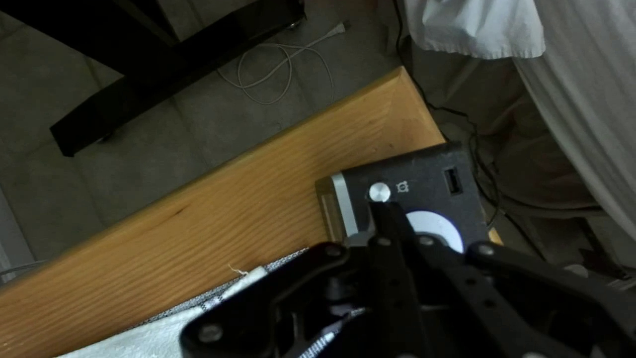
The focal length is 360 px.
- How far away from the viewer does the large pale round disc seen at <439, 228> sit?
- Roughly 0.177 m
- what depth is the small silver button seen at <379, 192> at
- Roughly 0.179 m
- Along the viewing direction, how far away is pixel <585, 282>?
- Roughly 0.104 m
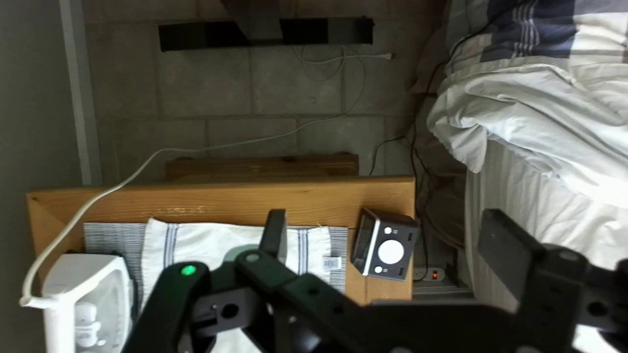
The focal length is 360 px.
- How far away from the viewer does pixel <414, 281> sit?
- Roughly 1.225 m
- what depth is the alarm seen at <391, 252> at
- Roughly 0.562 m
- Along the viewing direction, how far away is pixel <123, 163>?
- Roughly 1.253 m
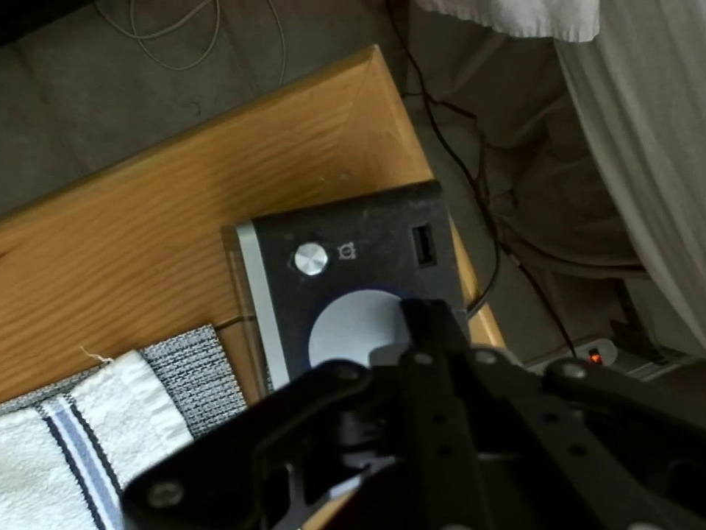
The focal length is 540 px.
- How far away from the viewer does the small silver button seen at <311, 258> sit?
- Roughly 0.169 m
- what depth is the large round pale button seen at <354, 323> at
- Roughly 0.172 m
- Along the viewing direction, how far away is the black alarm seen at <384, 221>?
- Roughly 0.170 m
